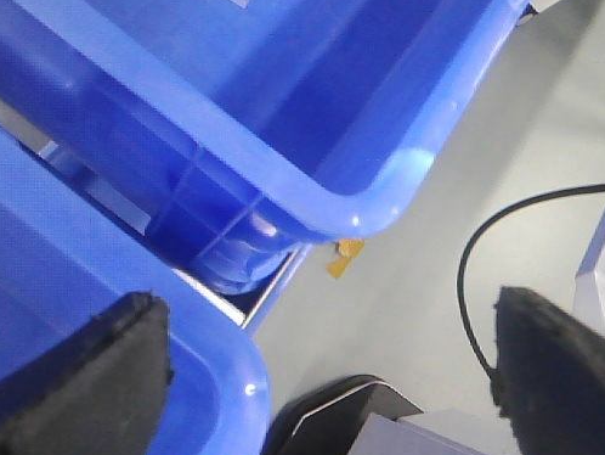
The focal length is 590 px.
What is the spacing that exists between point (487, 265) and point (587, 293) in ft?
2.811

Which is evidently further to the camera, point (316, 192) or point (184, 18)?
point (184, 18)

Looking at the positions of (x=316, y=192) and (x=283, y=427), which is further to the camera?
(x=283, y=427)

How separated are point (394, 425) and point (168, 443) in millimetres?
738

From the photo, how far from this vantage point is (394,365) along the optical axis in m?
1.175

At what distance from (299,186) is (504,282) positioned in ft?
3.855

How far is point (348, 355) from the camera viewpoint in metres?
1.162

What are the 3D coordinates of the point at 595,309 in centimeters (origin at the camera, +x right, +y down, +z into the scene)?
(22.4, 6.3, 45.5)

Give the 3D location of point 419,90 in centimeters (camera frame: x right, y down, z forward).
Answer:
(5.3, -6.2, 26.4)

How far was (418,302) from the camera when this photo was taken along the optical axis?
1225 mm

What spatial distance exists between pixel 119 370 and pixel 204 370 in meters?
0.092

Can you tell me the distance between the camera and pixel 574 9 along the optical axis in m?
1.587

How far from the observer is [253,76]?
0.392 m

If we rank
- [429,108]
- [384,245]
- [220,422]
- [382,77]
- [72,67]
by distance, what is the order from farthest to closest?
1. [384,245]
2. [382,77]
3. [429,108]
4. [72,67]
5. [220,422]

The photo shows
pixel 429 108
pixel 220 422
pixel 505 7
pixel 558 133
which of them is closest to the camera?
pixel 220 422

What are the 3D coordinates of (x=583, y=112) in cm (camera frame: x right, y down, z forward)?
(71.3, -29.1, 147.7)

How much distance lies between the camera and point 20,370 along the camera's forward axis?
8.2 centimetres

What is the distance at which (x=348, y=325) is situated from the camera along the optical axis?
3.866 ft

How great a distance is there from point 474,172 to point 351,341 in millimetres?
493

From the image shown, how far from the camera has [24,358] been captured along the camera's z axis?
1.012 feet

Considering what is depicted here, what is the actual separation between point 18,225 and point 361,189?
0.113 metres

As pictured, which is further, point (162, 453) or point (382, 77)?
point (382, 77)

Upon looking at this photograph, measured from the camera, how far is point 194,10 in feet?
1.273
